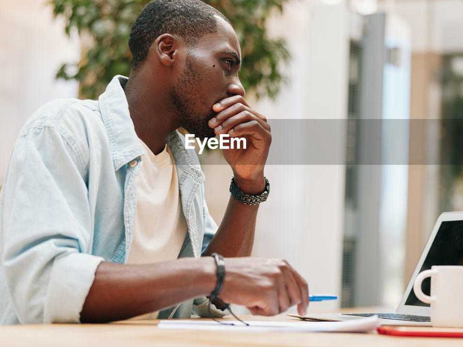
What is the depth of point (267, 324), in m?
0.869
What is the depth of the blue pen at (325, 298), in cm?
114.0
